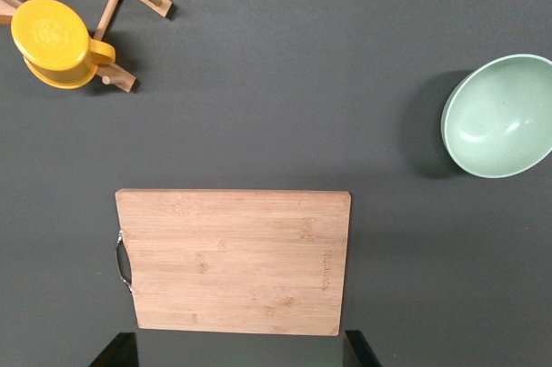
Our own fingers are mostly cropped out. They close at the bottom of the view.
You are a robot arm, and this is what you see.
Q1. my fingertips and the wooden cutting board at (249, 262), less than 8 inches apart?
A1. No.

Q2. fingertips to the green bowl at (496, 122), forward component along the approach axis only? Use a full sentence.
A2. The remaining forward travel before the fingers are even with the green bowl at (496, 122) is 11.2 inches.

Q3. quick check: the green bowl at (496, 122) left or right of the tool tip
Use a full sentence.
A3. To bring the tool in line with the green bowl at (496, 122), nudge it right.

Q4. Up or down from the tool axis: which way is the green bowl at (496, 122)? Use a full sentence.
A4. In the end effector's frame, the vertical direction toward the green bowl at (496, 122) is up.

